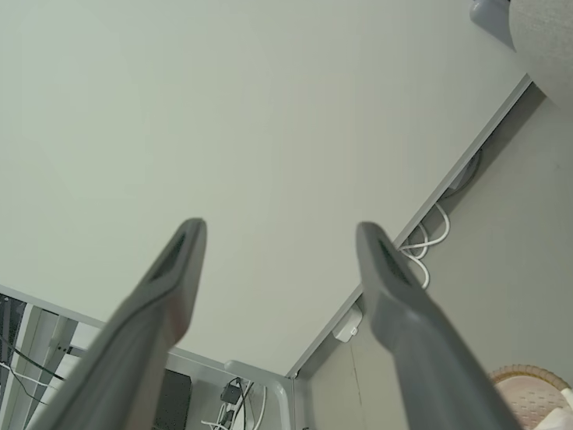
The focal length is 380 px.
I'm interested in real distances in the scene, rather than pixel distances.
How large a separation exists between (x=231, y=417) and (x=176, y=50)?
1.296m

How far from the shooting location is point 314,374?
1.069 metres

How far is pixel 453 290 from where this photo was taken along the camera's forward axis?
28.93 inches

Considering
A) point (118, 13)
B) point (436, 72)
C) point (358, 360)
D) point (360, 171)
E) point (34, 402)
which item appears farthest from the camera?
point (34, 402)

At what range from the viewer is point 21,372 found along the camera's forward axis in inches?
45.01

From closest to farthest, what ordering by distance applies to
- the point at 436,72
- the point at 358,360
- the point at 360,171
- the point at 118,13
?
the point at 118,13
the point at 436,72
the point at 360,171
the point at 358,360

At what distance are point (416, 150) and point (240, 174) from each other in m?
0.344

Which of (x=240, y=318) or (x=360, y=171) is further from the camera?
(x=240, y=318)

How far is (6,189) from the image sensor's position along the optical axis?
734mm

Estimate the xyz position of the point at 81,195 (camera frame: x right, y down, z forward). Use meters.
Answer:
(-0.407, -0.038, 0.750)

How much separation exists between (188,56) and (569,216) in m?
0.664

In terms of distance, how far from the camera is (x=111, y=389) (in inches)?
2.41

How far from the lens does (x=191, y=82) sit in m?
0.654

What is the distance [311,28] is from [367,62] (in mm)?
114

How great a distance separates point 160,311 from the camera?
0.252 ft

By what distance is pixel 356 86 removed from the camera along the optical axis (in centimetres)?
67.1

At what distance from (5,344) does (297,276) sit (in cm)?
93.4

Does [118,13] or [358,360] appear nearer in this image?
[118,13]

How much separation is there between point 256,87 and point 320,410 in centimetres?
79.9

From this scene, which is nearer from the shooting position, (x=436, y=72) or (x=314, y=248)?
(x=436, y=72)

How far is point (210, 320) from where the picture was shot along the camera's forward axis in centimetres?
92.9

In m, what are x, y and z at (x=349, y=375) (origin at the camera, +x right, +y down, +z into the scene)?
(0.154, 0.387, 0.918)

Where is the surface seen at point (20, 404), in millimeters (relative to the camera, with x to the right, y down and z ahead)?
(-865, 618, 1207)
